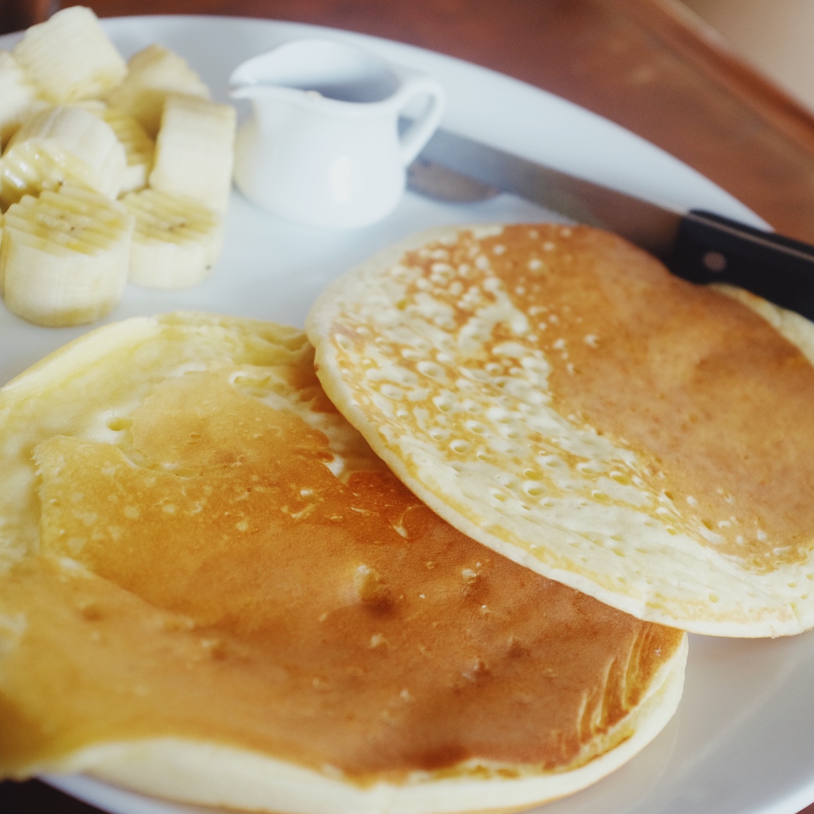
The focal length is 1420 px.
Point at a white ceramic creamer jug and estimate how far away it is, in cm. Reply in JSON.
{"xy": [329, 131], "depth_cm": 36.9}
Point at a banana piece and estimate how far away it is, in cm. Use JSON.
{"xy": [65, 256], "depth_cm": 31.1}
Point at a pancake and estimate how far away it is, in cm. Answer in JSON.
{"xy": [260, 602], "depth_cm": 26.2}
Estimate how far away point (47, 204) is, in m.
0.323
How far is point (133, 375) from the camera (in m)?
0.311
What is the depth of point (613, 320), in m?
0.362
